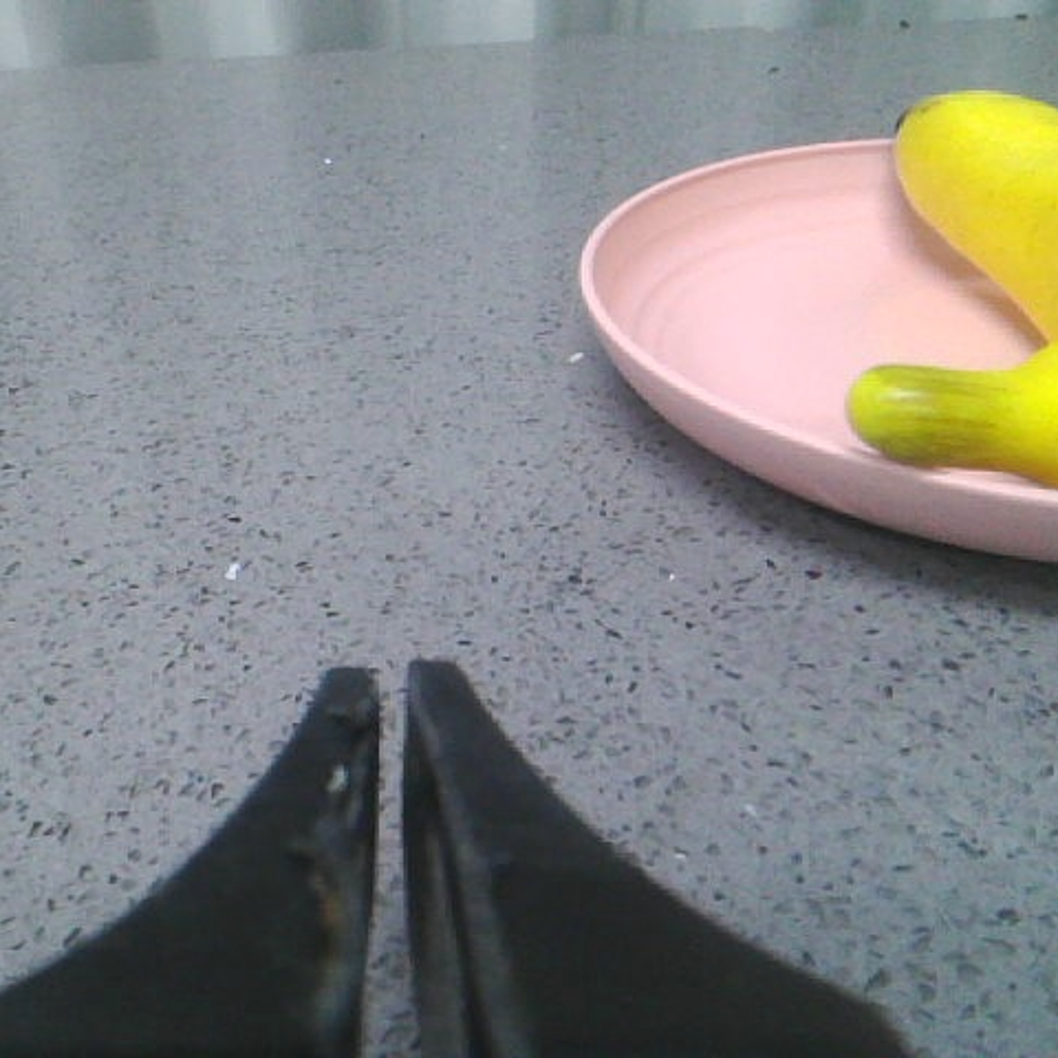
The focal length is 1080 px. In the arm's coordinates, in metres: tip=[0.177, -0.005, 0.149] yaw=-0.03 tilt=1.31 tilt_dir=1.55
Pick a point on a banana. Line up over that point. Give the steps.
Banana: at (990, 164)
Going straight down, the gripper lands at: (381, 1020)
Error right in the picture ≈ 0.154 m
Error up in the picture ≈ 0.197 m
Picture right, in the arm's axes = (cos(yaw), sin(yaw)) = (cos(-0.03), sin(-0.03)) = (1.000, -0.030)
Picture up, in the arm's axes = (-sin(yaw), cos(yaw)) = (0.030, 1.000)
Move = error right × picture right + error up × picture up = 0.154 × (1.000, -0.030) + 0.197 × (0.030, 1.000) = (0.160, 0.192) m
New position = tip + move = (0.177, -0.005) + (0.160, 0.192) = (0.337, 0.187) m
Distance to move = √(0.160² + 0.192²) = 0.250 m
Lined up before the move (within 0.02 m)? 0.250 ≥ 0.02, so no
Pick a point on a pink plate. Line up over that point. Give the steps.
Pink plate: at (761, 276)
Going straight down, the gripper lands at: (381, 1020)
Error right in the picture ≈ 0.111 m
Error up in the picture ≈ 0.217 m
Picture right, in the arm's axes = (cos(yaw), sin(yaw)) = (cos(-0.03), sin(-0.03)) = (1.000, -0.030)
Picture up, in the arm's axes = (-sin(yaw), cos(yaw)) = (0.030, 1.000)
Move = error right × picture right + error up × picture up = 0.111 × (1.000, -0.030) + 0.217 × (0.030, 1.000) = (0.118, 0.214) m
New position = tip + move = (0.177, -0.005) + (0.118, 0.214) = (0.295, 0.209) m
Distance to move = √(0.118² + 0.214²) = 0.244 m
Lined up before the move (within 0.02 m)? 0.244 ≥ 0.02, so no
